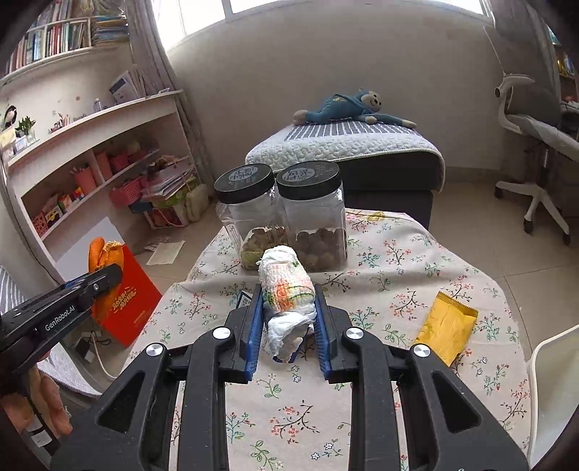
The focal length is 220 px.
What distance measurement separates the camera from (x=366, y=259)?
355 millimetres

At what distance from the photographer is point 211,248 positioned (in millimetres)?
481

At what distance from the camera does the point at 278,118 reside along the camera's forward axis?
106.7 centimetres

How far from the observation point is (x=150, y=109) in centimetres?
80.3

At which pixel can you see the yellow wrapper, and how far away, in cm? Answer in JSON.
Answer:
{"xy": [447, 331], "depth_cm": 20.5}

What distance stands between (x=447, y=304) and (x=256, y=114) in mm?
1183

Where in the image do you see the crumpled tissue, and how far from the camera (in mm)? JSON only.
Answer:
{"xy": [287, 290], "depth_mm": 108}

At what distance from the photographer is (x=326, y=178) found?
277 millimetres

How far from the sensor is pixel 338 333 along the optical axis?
79mm

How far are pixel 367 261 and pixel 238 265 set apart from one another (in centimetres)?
23.1

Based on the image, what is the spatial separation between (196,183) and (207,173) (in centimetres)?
12.9

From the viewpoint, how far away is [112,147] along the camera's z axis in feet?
2.909

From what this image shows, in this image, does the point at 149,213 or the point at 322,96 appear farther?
the point at 149,213

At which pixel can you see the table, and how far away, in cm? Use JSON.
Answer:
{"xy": [398, 253], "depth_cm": 35.0}

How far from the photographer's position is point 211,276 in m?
0.387

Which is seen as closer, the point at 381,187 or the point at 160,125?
the point at 381,187

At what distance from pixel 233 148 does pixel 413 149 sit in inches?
40.81

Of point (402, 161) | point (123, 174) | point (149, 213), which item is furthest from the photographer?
point (149, 213)

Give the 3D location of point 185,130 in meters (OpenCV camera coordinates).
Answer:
(-0.606, -0.616, 1.089)

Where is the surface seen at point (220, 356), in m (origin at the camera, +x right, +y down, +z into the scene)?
(-0.024, 0.042, 0.068)
